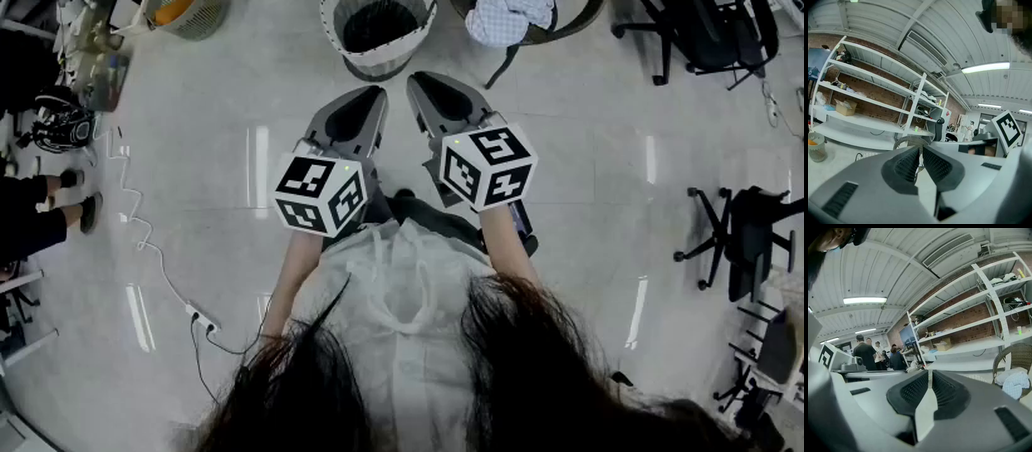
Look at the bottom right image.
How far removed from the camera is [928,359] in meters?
2.699

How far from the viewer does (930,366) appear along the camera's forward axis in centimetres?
193.6

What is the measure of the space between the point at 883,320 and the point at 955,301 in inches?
157.12

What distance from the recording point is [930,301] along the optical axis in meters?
1.496

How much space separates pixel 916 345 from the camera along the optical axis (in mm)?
2646

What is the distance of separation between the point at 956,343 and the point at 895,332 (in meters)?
3.802

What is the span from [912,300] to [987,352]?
3.074 m

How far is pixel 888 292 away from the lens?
190.3 centimetres

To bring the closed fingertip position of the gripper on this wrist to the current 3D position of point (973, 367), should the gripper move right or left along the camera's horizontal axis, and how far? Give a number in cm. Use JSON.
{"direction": "right", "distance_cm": 105.5}

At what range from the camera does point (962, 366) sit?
4.011ft

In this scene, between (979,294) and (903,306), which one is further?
(903,306)

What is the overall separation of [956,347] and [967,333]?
1.808ft

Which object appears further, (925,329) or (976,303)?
(925,329)

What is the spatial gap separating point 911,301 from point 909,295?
26.3 cm

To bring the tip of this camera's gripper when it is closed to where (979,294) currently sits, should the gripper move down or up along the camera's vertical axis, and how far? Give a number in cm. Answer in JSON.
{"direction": "up", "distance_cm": 76.5}

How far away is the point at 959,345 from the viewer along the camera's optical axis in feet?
4.709

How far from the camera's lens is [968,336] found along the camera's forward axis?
1464mm

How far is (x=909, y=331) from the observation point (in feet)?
7.858

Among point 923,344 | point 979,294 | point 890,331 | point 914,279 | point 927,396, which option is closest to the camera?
point 979,294

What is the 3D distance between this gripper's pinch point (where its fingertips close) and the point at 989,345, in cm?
128.2

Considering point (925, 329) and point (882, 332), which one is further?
point (882, 332)

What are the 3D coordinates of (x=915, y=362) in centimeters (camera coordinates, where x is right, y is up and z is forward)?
(-18.4, -84.4, 243.7)

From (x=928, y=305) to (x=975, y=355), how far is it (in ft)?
6.087

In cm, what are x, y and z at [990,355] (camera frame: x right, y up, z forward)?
(157.4, -37.6, 98.7)

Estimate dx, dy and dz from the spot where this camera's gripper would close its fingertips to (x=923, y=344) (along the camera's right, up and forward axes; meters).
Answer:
(0.122, -0.140, 2.621)

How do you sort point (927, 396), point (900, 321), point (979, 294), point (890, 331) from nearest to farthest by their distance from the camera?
point (979, 294), point (927, 396), point (900, 321), point (890, 331)

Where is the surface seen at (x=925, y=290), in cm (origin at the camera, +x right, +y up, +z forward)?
(13.3, 164.3, 190.0)
